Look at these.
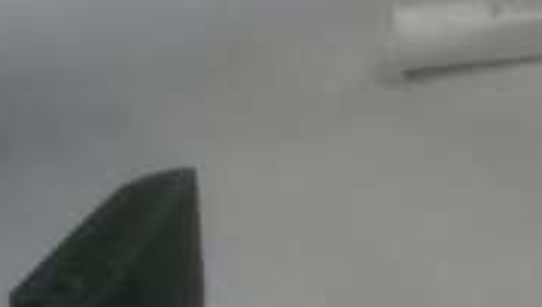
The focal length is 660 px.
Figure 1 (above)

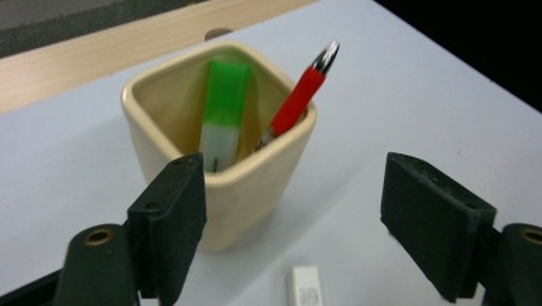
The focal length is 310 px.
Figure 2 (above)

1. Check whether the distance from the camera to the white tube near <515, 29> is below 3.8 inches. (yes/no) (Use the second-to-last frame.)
No.
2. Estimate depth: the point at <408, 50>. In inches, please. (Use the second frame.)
16.7 inches.
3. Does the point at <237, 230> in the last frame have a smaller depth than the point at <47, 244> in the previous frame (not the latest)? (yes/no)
Yes.
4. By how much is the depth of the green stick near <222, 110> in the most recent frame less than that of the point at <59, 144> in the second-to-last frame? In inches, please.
3.7 inches.
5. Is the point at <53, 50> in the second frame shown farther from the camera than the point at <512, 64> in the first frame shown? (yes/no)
Yes.
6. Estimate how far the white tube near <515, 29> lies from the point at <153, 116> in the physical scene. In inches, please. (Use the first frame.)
5.8 inches.
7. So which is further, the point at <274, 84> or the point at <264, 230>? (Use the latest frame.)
The point at <264, 230>.
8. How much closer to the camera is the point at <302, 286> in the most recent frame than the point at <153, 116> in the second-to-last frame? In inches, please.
3.0 inches.
